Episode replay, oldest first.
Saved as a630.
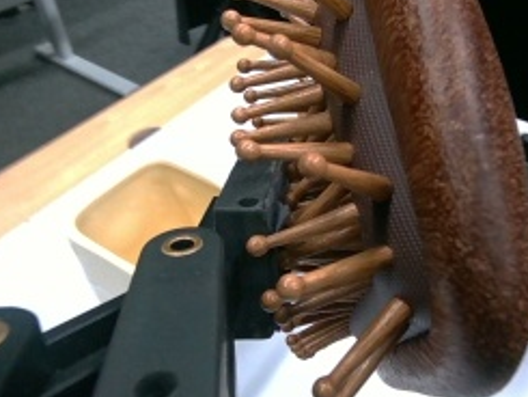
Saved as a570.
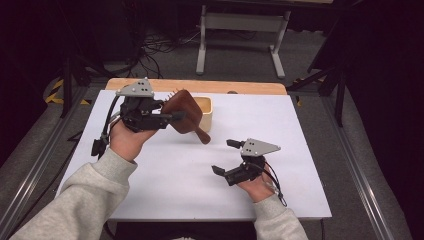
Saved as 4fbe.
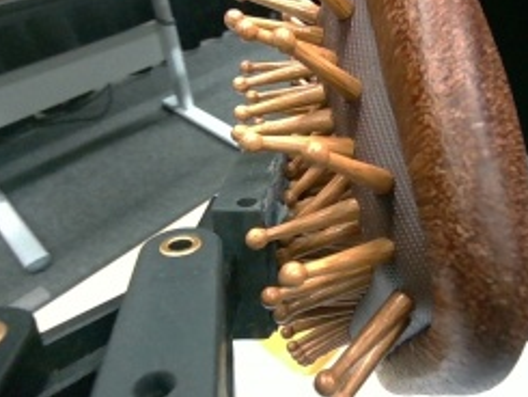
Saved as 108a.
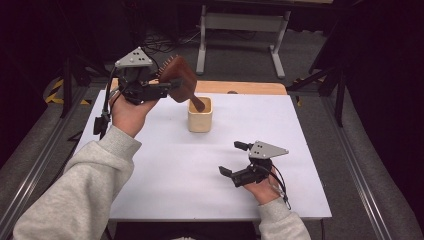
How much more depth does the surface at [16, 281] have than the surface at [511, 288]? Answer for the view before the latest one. about 135.4 cm
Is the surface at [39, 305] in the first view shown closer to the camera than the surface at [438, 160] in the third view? no
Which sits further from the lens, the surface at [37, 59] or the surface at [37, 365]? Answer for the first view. the surface at [37, 59]
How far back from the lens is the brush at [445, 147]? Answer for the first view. about 6.2 cm
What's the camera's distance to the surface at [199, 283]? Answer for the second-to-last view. about 6.9 cm
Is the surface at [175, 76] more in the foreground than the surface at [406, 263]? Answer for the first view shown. no
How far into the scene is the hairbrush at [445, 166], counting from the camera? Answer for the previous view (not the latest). about 6.1 cm
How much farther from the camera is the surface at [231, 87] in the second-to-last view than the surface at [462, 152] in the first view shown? 205.2 cm
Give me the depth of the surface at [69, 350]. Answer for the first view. about 7.4 cm
